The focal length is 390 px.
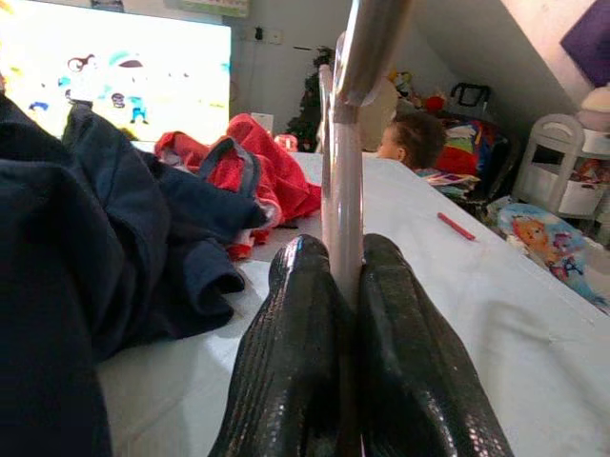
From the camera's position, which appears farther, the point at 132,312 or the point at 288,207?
the point at 288,207

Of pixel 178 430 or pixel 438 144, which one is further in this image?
pixel 438 144

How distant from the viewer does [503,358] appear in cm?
27.3

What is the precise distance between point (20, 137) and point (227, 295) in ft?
0.56

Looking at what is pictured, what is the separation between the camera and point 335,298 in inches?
2.97

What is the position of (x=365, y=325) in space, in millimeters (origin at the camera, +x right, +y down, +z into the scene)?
(11, 18, 70)

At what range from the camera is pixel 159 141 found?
0.43 metres

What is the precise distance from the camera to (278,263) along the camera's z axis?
0.291 feet

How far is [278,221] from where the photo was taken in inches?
14.21

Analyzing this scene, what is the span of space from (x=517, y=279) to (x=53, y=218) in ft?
1.28

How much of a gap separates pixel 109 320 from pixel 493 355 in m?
0.25

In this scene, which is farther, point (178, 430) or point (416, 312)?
point (178, 430)

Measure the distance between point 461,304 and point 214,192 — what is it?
0.23m

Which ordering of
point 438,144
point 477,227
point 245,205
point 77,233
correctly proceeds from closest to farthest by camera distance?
point 77,233 < point 245,205 < point 477,227 < point 438,144

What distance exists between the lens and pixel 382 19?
0.07m

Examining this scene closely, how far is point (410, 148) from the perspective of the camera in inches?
40.86

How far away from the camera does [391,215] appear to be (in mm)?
508

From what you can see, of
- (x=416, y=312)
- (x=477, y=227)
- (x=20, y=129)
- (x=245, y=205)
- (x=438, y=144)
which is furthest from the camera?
(x=438, y=144)

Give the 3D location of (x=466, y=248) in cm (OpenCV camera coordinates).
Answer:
(18.4, 2.7, 44.2)

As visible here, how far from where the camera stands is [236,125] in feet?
1.48

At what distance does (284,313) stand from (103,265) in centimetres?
16.2

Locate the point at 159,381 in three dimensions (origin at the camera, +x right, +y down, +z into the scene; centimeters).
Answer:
(-8.2, 8.8, 21.7)

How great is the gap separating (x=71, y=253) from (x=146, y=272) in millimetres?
51
